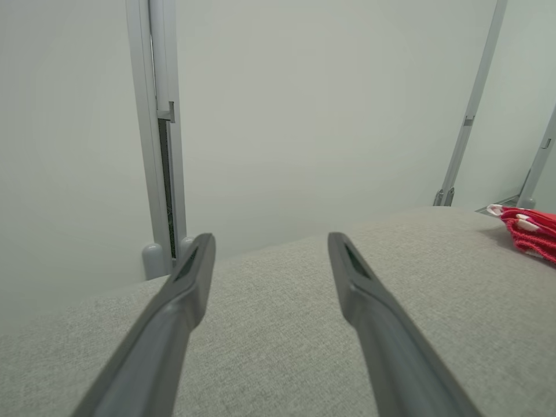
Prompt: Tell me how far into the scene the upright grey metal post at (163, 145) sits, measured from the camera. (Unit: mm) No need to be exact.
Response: About 520 mm

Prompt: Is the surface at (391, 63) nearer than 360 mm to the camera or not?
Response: No

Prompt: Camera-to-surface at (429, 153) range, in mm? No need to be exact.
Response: About 972 mm

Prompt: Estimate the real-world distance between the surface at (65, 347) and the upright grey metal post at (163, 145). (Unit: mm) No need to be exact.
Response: About 397 mm

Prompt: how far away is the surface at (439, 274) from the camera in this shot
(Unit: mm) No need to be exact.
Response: About 288 mm

